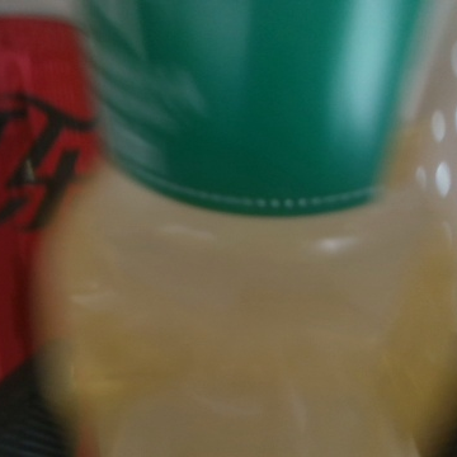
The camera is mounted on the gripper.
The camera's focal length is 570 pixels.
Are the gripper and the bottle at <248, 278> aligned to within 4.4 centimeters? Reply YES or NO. YES
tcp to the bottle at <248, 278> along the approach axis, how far ~11.2 centimeters
